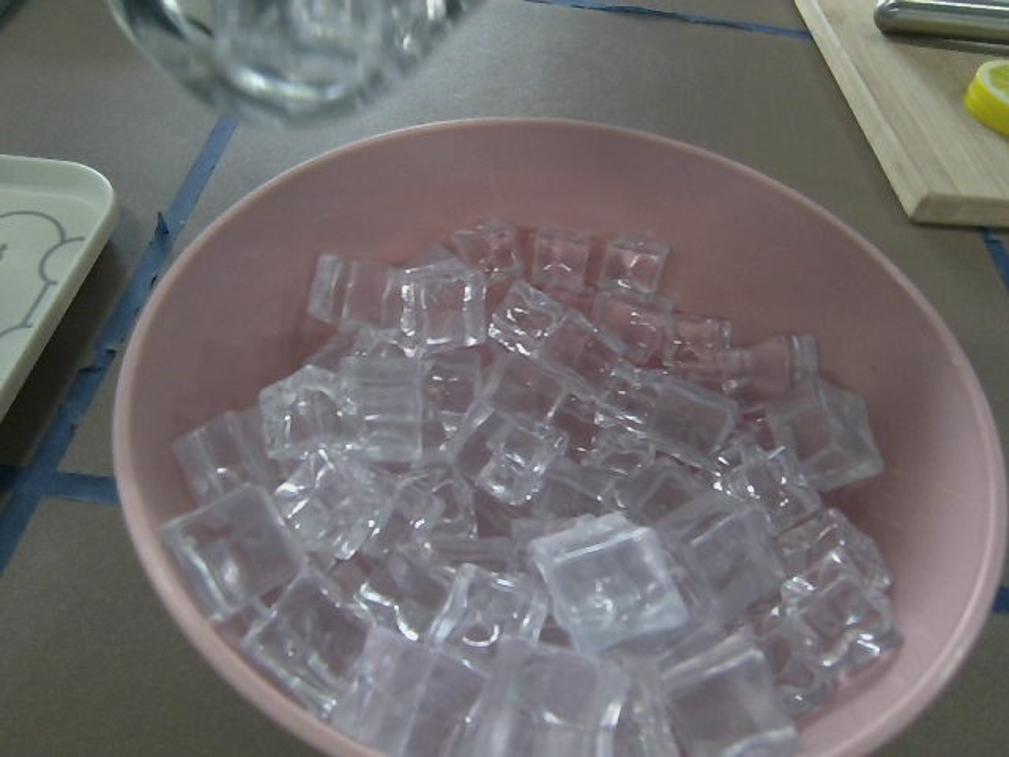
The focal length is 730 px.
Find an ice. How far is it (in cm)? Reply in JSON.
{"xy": [232, 548], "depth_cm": 15.4}
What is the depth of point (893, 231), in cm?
37.3
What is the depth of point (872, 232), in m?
0.370
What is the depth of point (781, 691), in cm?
16.2
